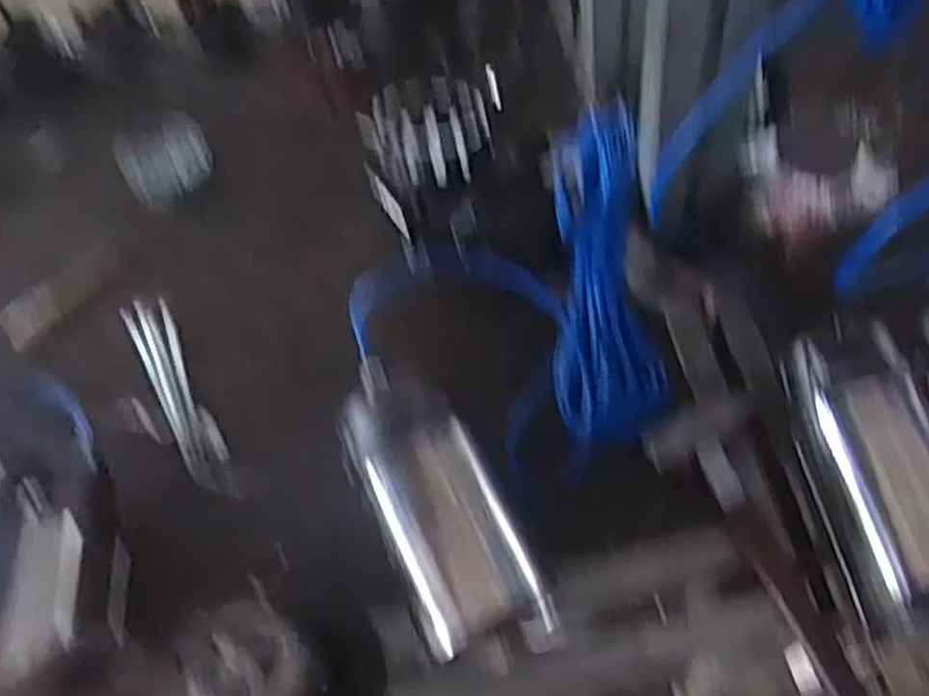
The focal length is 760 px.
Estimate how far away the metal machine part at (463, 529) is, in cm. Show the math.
Edge pixels: (366, 358), (499, 665)
Real span ≈ 29.7 cm
Span in pixels = √((499 − 366)² + (665 − 358)²) = 335 px
Depth = focal length × real span / span in pixels = 760 × 29.7 / 335 = 67.4 cm
